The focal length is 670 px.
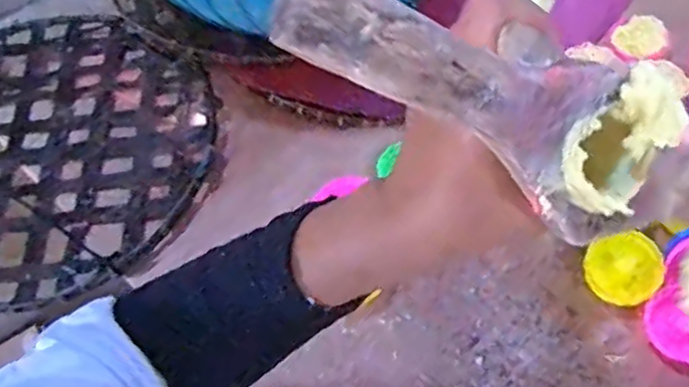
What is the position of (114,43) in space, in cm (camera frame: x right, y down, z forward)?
(-25.1, -16.6, 75.9)

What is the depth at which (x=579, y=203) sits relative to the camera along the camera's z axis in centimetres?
24.9

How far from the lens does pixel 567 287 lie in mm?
558

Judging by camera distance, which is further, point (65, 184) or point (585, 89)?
point (65, 184)

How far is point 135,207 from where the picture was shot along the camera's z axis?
0.64m

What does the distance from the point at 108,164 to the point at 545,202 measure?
1.728ft

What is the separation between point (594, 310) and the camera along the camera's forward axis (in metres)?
0.54

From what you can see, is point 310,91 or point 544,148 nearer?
point 544,148

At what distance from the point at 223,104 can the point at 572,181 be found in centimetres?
49.9

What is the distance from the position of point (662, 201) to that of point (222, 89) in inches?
19.96

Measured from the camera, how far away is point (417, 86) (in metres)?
0.21

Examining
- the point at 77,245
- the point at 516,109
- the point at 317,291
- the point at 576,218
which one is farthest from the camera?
the point at 77,245

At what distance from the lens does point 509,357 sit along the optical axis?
532 mm

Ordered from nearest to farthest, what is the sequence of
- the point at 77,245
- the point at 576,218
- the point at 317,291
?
the point at 576,218
the point at 317,291
the point at 77,245

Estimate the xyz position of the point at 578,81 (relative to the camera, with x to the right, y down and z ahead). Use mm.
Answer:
(85, -41, 235)

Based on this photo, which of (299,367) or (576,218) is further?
(299,367)

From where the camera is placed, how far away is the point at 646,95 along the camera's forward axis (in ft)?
0.79

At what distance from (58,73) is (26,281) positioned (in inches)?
9.99

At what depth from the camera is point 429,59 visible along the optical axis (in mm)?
205

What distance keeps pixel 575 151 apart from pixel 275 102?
481mm

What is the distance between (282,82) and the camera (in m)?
0.69

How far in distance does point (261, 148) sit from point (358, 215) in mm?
392

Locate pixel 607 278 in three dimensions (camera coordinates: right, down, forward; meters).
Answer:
(0.220, 0.070, 0.543)
